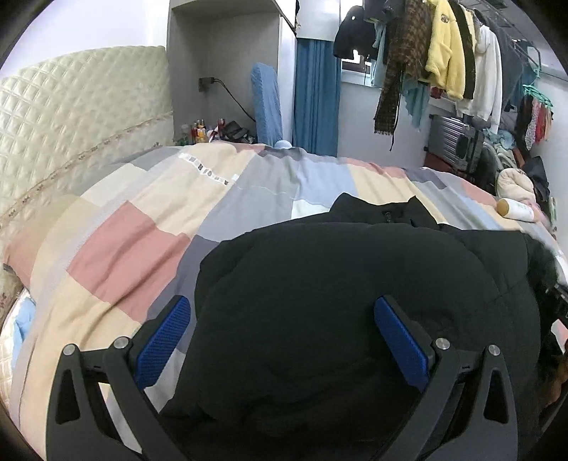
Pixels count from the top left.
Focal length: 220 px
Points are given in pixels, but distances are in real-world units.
- Based on this photo, what's the distance between the point at column 330, row 129 and the point at column 384, row 77?
- about 82.4 cm
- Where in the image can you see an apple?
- apple not visible
- Give a pixel on a grey suitcase, and its distance along the optical axis in centimetres.
- column 451, row 138, 128.8 cm
- When you look at this photo, can you tell me which of the two, the point at column 228, row 62 or the point at column 328, row 60, is positioned farther away from the camera that took it?
- the point at column 328, row 60
- Point to a patchwork bedspread.
- column 142, row 241
